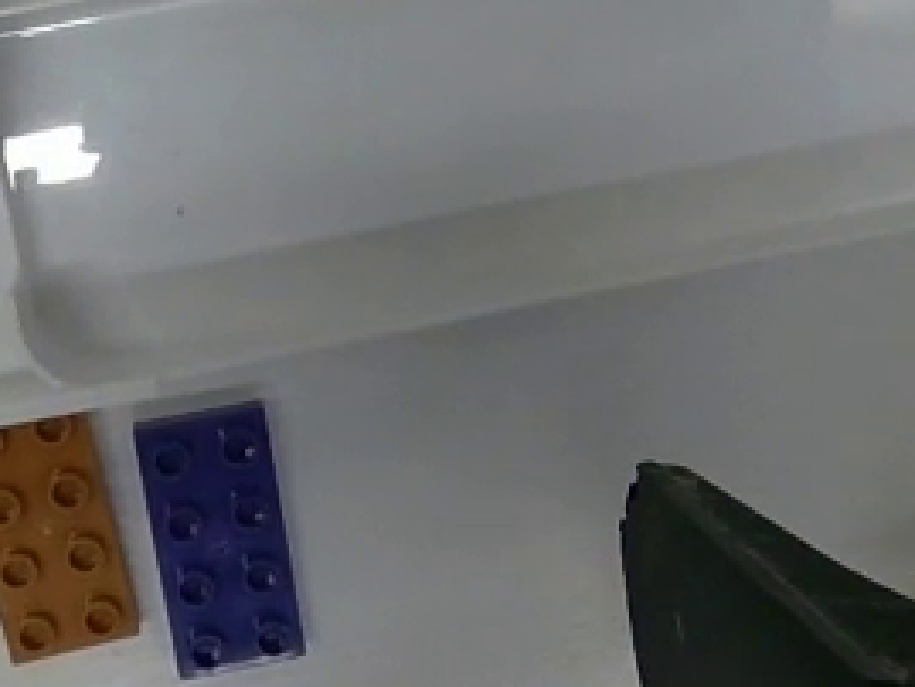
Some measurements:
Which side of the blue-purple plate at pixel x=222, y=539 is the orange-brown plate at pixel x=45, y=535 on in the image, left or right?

Left.

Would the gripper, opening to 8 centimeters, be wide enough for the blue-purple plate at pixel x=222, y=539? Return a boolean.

True

